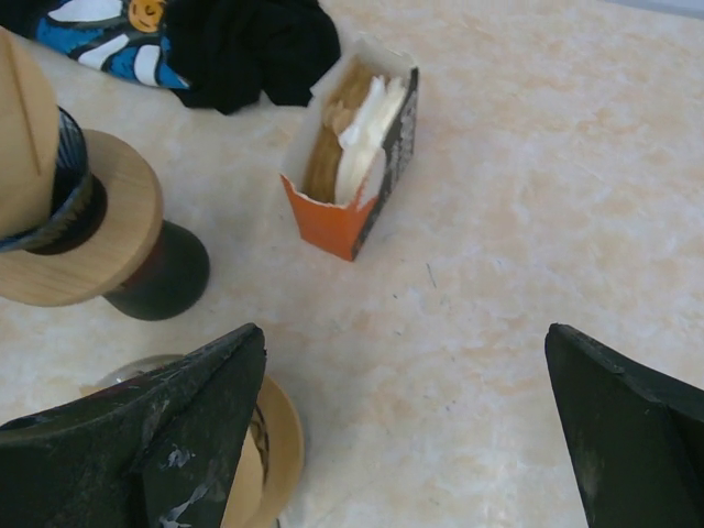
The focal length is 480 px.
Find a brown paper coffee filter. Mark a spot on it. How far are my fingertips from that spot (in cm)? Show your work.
Where the fingertips would meet: pixel (407, 333), depth: about 14.9 cm
Brown paper coffee filter: pixel (3, 94), depth: about 23.5 cm
Forward = object depth - fingertip depth = 23.5 - 14.9 = 8.6 cm
Right of the fingertips: about -20.4 cm
Down from the fingertips: about -10.7 cm
Total distance = sqrt(forward^2 + right^2 + down^2) = sqrt(8.6^2 + (-20.4)^2 + (-10.7)^2) = 24.6 cm
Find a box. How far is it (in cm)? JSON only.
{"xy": [333, 226], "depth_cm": 36.2}
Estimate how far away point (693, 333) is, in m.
0.443
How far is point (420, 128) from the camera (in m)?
0.494
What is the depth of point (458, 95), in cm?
50.9
